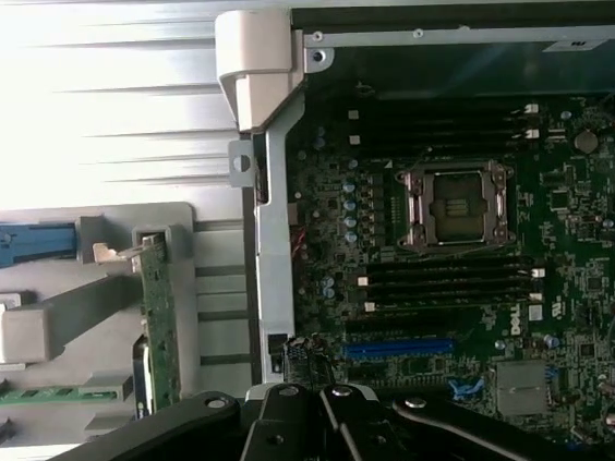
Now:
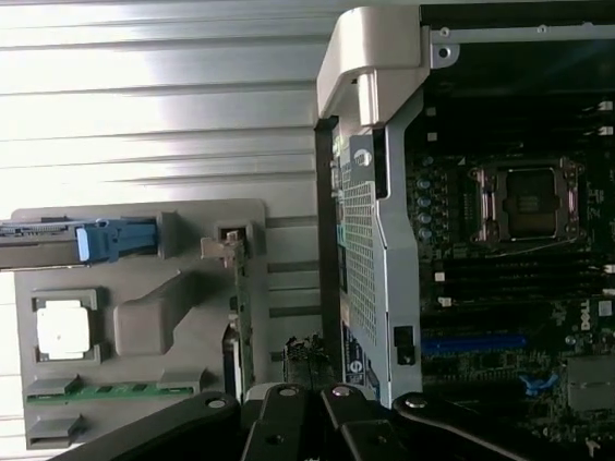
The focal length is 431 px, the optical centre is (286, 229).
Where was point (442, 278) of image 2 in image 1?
[365, 283]
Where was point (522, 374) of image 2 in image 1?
[451, 379]
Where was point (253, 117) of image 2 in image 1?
[181, 120]
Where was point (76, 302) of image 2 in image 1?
[1, 306]
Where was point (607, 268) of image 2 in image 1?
[534, 272]
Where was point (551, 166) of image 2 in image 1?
[479, 169]
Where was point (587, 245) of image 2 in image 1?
[516, 249]
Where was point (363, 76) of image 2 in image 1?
[239, 81]
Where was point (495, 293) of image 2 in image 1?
[423, 298]
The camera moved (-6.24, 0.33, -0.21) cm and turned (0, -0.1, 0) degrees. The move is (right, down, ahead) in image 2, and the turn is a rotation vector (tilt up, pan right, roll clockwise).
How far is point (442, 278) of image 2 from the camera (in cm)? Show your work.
Same point in image 1: (365, 283)
Lens distortion: small
With the camera's turn undone = (365, 283) rotated by (0, 0.1, 0) degrees = (366, 283)
Disparity in x = 366 − 442 = -76 px
Pixels from centre = 366 − 286 = 80 px
Depth = (focal length × move right − pixels from centre × move ahead) ÷ disparity = (431 × (-6.24) − 80 × (-0.21)) ÷ (-76) = (-2689.44 − (-16.8)) ÷ (-76) = -2672.64 ÷ (-76) = 35.2 cm
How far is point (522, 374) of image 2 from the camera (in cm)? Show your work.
Same point in image 1: (451, 379)
Lens distortion: small
With the camera's turn undone = (451, 379) rotated by (0, 0.1, 0) degrees = (452, 379)
Disparity in x = 452 − 522 = -70 px
Pixels from centre = 452 − 286 = 166 px
Depth = (focal length × move right − pixels from centre × move ahead) ÷ disparity = (431 × (-6.24) − 166 × (-0.21)) ÷ (-70) = (-2689.44 − (-34.86)) ÷ (-70) = -2654.58 ÷ (-70) = 37.9 cm
